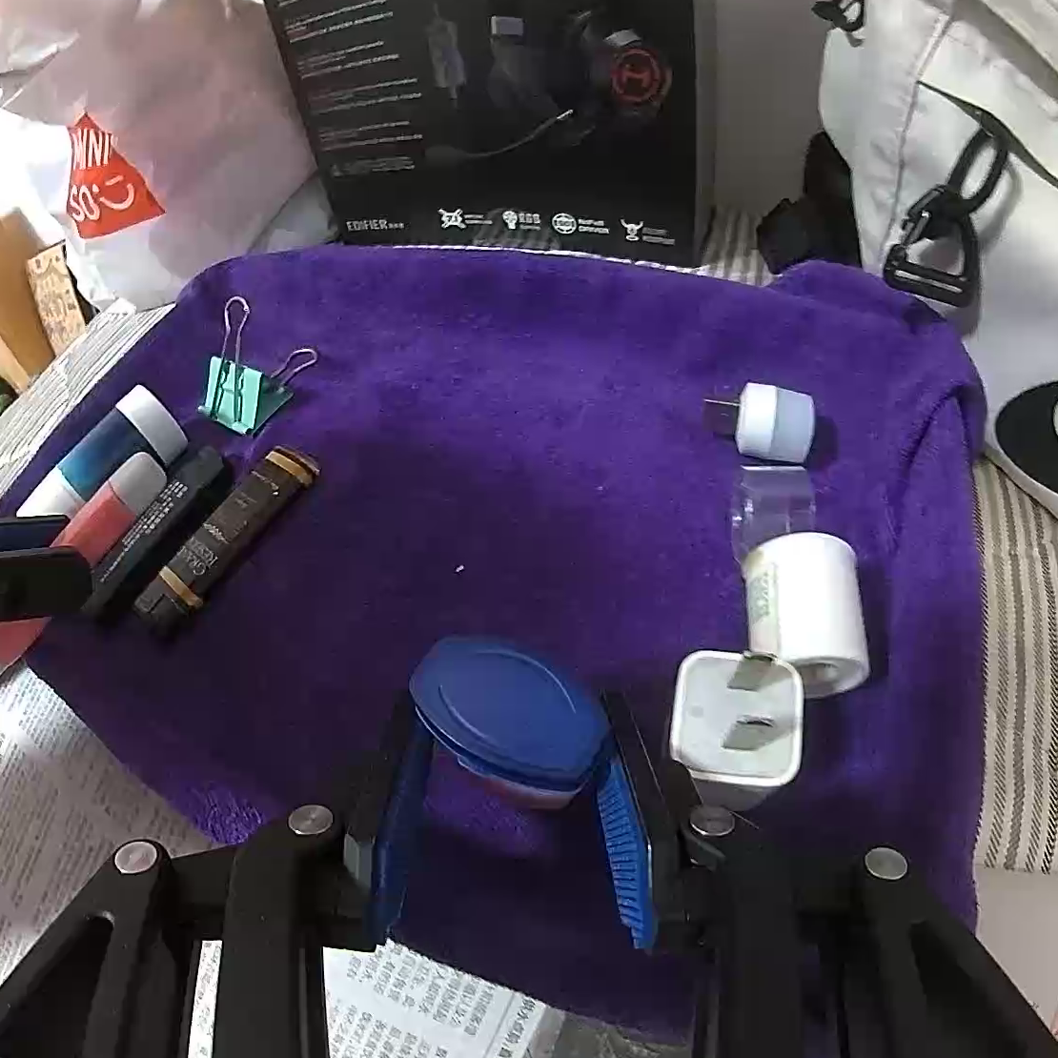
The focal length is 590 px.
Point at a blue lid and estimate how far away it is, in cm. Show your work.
Pixel: (497, 704)
Opposite edges: (475, 765), (541, 659)
Span in pixels = √((541 - 475)² + (765 - 659)²) = 125 px
True span ≈ 2.2 cm
Distance from the camera = focal length × true span / span in pixels = 590 × 2.2 / 125 = 10.4 cm
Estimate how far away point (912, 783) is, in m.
0.096
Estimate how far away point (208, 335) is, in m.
0.244
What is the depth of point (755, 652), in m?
0.115
